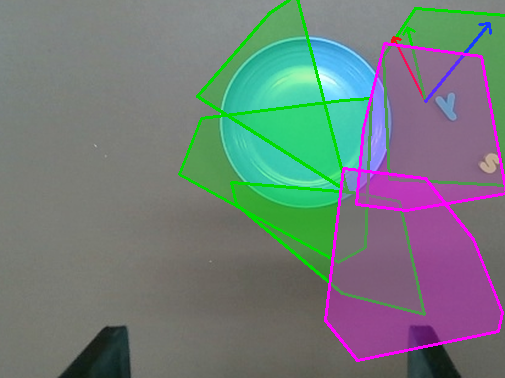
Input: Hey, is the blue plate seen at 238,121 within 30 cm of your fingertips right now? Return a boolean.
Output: false
